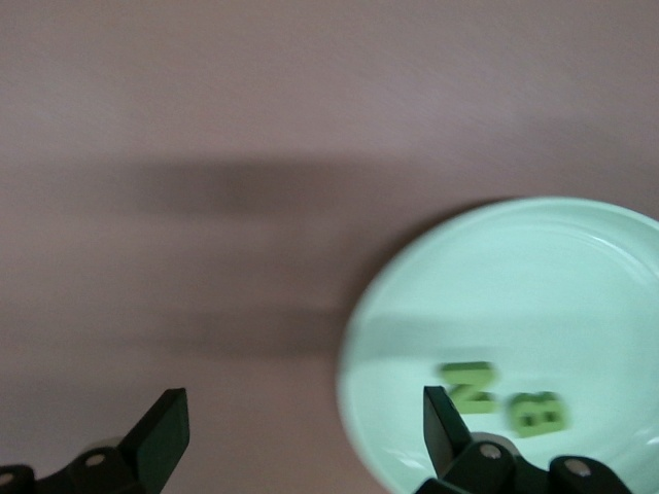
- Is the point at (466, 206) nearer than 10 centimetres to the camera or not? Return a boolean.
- False
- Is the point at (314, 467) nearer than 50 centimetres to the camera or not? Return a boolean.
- True
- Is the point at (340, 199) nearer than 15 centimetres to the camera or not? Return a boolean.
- False
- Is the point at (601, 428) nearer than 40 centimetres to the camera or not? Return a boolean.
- True
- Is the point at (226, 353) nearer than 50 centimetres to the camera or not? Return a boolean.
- True
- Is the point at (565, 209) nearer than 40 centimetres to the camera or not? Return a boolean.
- True
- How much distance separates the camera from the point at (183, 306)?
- Around 23.4 centimetres.
